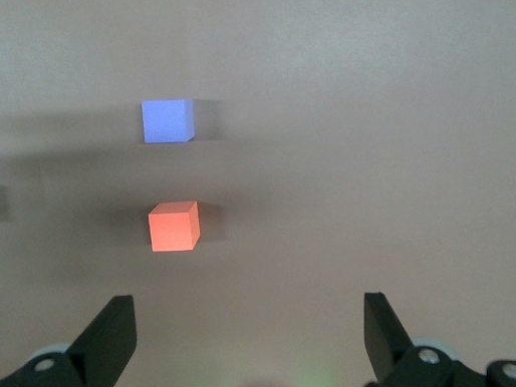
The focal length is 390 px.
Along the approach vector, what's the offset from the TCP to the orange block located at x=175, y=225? 41.1 centimeters
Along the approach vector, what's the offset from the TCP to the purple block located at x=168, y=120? 40.0 centimeters
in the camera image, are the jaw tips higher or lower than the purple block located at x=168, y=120 lower
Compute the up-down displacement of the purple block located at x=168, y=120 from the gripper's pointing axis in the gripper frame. 6.8 centimeters up
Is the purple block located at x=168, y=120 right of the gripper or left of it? left
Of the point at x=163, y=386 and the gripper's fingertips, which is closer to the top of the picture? the gripper's fingertips
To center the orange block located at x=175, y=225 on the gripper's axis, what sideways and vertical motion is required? 13.6 centimeters to the left, 8.7 centimeters down
